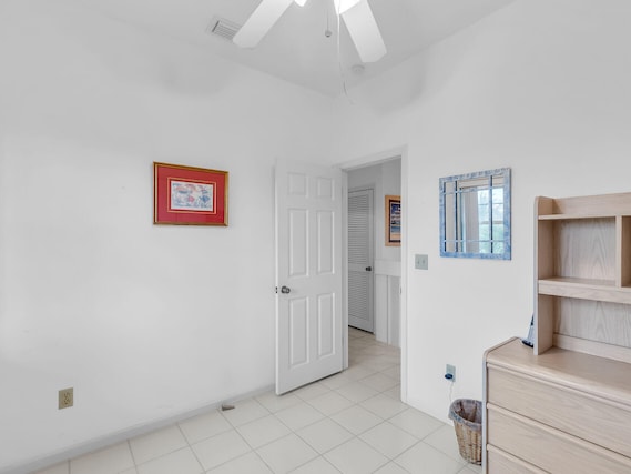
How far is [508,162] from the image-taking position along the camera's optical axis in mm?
1999

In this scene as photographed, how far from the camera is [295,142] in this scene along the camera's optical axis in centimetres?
307

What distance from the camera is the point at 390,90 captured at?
2.73 metres

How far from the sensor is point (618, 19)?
1.58m

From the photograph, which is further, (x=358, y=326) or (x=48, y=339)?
(x=358, y=326)

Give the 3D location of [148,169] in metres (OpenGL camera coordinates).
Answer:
(-1.19, 0.48, -2.31)

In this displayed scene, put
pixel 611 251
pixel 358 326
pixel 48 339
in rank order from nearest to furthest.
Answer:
pixel 611 251, pixel 48 339, pixel 358 326

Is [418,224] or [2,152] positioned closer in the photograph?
[2,152]

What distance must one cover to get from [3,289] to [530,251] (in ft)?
9.99

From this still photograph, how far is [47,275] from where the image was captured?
1.97 meters

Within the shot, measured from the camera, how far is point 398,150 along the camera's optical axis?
2.67m

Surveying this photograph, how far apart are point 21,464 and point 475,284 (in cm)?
296

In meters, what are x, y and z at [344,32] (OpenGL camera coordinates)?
(0.20, 1.43, -2.25)

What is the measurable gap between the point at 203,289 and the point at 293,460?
1.34m

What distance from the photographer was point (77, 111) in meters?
2.06

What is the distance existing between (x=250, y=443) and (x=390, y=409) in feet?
3.64

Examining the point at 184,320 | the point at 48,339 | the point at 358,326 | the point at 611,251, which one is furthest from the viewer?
the point at 358,326

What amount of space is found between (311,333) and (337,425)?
0.83m

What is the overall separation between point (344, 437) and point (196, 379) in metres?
1.19

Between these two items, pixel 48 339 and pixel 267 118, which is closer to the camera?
pixel 48 339

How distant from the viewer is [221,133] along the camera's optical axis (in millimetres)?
2635

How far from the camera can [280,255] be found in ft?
9.10

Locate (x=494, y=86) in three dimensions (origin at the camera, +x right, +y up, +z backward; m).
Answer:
(1.16, 0.98, -2.06)
